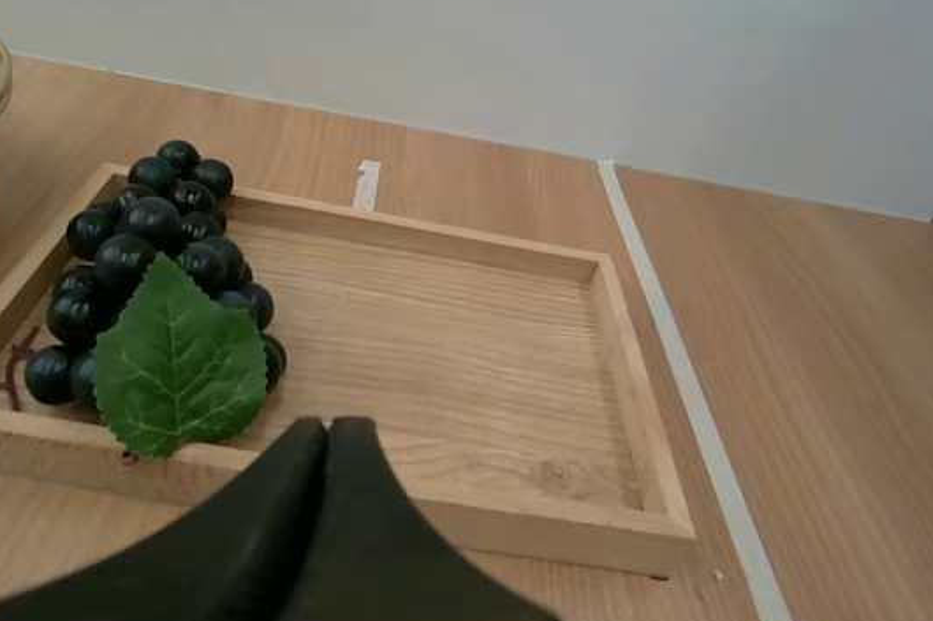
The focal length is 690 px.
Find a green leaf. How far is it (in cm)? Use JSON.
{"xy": [182, 359], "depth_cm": 21.5}
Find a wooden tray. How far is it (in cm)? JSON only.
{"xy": [490, 354], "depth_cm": 30.1}
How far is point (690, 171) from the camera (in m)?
0.494
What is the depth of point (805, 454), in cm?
29.8
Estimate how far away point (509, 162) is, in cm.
46.5
